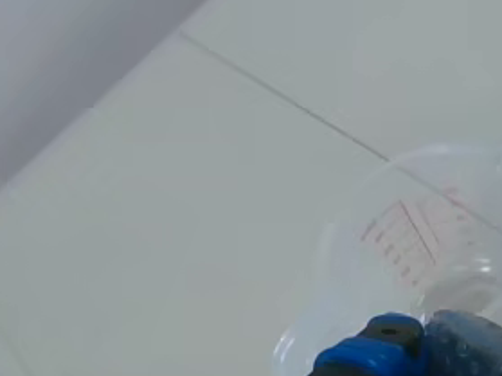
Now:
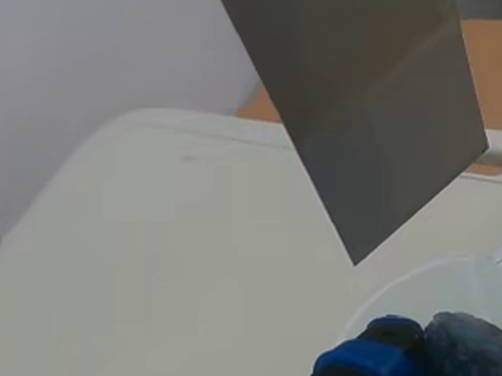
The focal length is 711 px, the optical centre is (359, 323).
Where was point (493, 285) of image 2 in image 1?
out of view
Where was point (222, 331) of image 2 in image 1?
[453, 2]
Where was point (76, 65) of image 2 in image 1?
out of view
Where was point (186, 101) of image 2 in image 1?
out of view
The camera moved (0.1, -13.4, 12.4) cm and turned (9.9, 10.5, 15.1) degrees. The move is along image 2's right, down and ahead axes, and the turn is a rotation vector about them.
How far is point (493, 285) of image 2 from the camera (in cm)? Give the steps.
In image 1: out of view, so can't triangulate
Estimated depth ≈ 25.9 cm
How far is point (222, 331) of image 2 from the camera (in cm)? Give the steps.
In image 1: (453, 2)
Lens distortion: small
With the camera's turn undone = (453, 2) rotated by (-9.9, -10.5, -15.1) degrees = (255, 143)
Disparity in y = 143 − 331 = -188 px
Pixels from centre = 143 − 323 = -180 px
Depth = (focal length × move down − pixels from centre × move ahead) ÷ disparity = (711 × (-13.4) − (-180) × 12.4) ÷ (-188) = (-9527.4 − (-2232)) ÷ (-188) = -7295.4 ÷ (-188) = 38.8 cm
